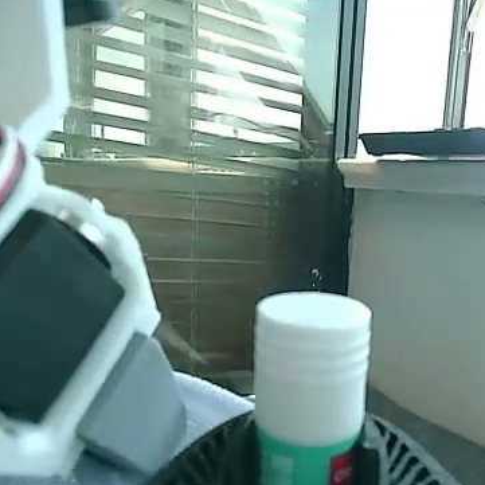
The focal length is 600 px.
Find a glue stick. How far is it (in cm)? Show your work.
Position in the image: (309, 466)
Edge pixels: (259, 465), (352, 467)
Span in the image = √((352 - 259)² + (467 - 465)²) = 93 px
True span ≈ 1.8 cm
Depth = focal length · true span / span in the image = 600 · 1.8 / 93 = 11.6 cm
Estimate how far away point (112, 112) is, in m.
0.620
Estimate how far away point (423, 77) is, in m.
0.767
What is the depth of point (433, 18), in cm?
74.5
